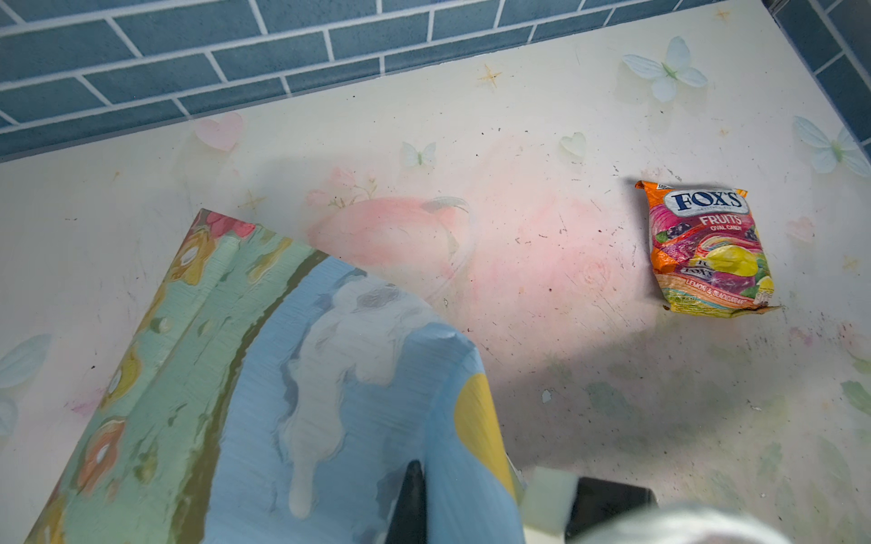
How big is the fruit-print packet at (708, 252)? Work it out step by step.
True size ~ 13.6 cm
Opposite edges: (695, 188), (721, 316)
Size in the image = sqrt((721 - 695)**2 + (316 - 188)**2) = 131 px
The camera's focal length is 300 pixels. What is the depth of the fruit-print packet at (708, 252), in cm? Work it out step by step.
Depth = focal length * true size / size in the image = 300 * 13.6 / 131 = 31.1 cm
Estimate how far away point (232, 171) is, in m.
0.344
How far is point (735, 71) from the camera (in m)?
0.428
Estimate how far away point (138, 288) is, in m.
0.310
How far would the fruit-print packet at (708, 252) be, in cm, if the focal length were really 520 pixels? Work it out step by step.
Depth = focal length * true size / size in the image = 520 * 13.6 / 131 = 54.0 cm
